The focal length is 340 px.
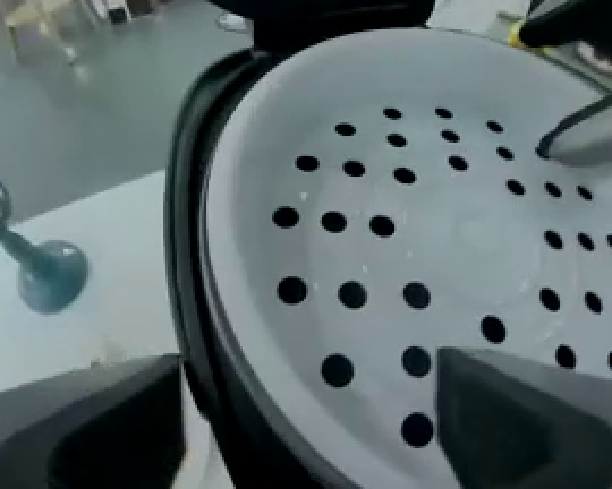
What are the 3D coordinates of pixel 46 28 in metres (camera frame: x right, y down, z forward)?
(-1.532, -1.201, 1.460)

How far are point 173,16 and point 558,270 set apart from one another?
2.208m

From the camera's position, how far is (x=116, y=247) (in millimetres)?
325

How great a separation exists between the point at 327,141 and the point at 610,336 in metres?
0.151

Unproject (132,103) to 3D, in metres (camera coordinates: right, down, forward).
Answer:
(-0.767, -0.602, 1.322)

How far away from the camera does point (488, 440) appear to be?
0.204 ft

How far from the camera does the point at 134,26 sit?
1609 millimetres

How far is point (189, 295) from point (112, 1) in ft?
7.259

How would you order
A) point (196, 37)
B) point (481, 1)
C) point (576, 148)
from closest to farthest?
point (576, 148), point (481, 1), point (196, 37)

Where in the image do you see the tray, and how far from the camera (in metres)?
(470, 238), 0.128 metres

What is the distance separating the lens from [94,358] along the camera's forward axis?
26.7 centimetres

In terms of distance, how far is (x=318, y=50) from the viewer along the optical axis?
15.4 centimetres

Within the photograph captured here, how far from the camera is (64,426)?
4.7 centimetres

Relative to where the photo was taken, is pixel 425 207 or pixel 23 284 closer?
pixel 425 207

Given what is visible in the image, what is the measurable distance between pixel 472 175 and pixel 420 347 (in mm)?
77

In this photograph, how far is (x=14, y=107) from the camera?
52.29 inches

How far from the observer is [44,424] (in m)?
0.046

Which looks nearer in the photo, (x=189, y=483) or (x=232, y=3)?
(x=232, y=3)
